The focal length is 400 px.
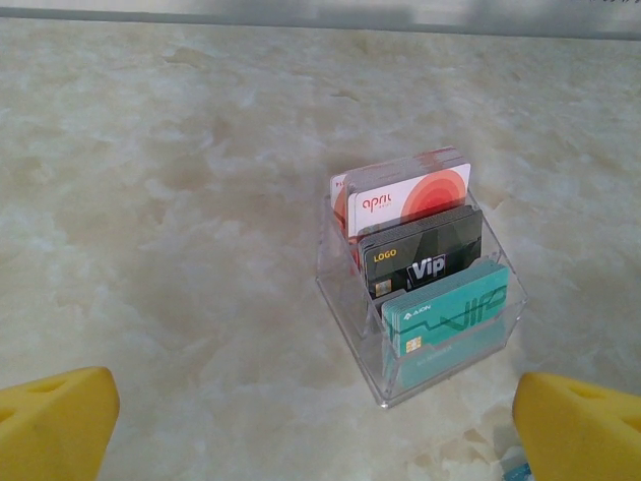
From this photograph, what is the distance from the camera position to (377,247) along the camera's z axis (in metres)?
0.226

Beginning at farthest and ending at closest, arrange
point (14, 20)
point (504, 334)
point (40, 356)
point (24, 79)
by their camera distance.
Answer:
point (14, 20)
point (24, 79)
point (504, 334)
point (40, 356)

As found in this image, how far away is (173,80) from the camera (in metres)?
0.357

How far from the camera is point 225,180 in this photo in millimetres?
308

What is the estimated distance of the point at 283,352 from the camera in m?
0.246

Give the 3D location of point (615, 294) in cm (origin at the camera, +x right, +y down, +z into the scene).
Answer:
(23.8, 4.4, 32.4)

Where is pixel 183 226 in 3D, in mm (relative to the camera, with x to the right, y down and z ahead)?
(-96, -10, 279)

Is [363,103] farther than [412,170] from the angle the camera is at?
Yes

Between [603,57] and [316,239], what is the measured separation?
0.521m

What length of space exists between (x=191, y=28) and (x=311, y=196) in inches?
9.26

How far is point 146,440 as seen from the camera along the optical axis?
206mm

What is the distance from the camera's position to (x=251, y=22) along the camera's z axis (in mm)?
445

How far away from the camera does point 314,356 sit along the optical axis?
24.8cm

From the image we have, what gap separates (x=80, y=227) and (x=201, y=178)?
3.54 inches

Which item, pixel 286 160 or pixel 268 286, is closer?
pixel 268 286

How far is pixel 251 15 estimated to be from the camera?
1.447 feet

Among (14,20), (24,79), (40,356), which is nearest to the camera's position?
(40,356)

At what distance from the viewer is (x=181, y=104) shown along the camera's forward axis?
343 mm

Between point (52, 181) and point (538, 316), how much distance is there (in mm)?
366

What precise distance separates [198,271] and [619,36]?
2.356 ft

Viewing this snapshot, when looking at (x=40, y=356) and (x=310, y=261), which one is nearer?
(x=40, y=356)

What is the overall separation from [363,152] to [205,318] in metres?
0.198

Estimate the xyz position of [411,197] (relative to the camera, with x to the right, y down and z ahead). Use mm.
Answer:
(55, -26, 241)
